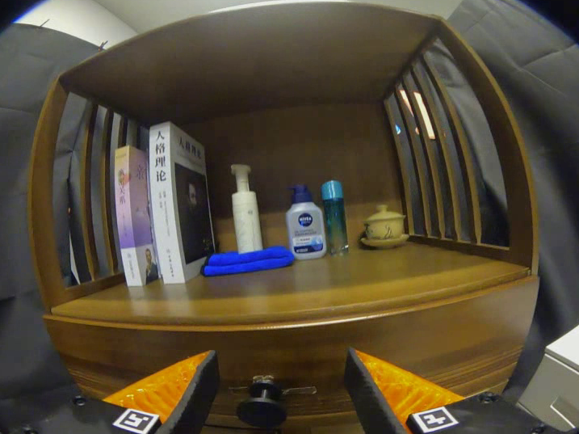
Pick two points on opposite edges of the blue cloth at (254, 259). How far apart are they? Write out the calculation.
Real size ≈ 13.3 cm
Edge pixels: (204, 266), (293, 255)
Size in the image = √((293 - 204)² + (266 - 255)²) = 90 px
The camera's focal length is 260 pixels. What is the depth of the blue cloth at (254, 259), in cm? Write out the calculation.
Distance from the camera = focal length × real size / size in the image = 260 × 13.3 / 90 = 38.4 cm
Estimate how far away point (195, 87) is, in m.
0.362
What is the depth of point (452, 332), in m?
0.176
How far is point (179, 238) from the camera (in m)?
0.344
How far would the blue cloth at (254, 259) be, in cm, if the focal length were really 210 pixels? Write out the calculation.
Distance from the camera = focal length × real size / size in the image = 210 × 13.3 / 90 = 31.0 cm
